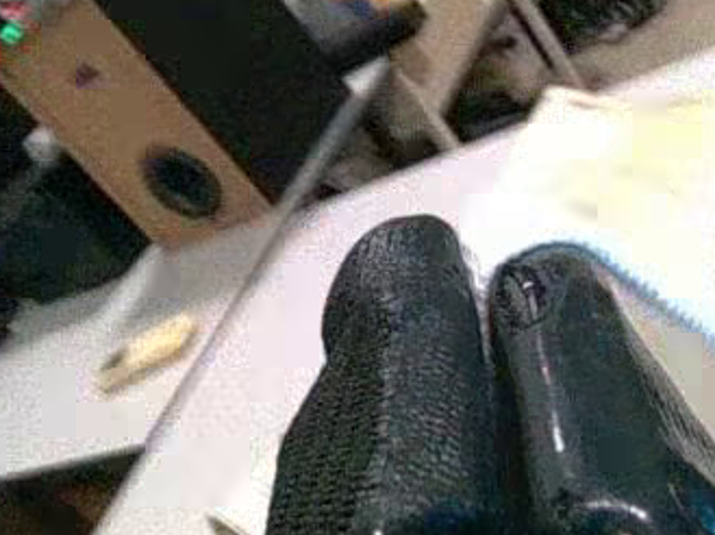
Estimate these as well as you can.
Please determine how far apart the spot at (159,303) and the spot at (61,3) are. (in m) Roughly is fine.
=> roughly 0.35 meters
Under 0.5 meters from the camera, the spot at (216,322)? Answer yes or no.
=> no
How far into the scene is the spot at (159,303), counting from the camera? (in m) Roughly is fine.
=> roughly 1.04 meters
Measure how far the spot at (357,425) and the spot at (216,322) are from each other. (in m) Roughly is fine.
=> roughly 0.85 meters
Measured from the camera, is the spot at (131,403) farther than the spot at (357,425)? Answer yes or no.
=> yes
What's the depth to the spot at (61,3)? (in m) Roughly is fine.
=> roughly 0.93 meters
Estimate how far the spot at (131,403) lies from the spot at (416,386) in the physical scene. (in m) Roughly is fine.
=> roughly 0.86 meters
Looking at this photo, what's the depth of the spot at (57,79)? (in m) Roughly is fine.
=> roughly 1.02 meters
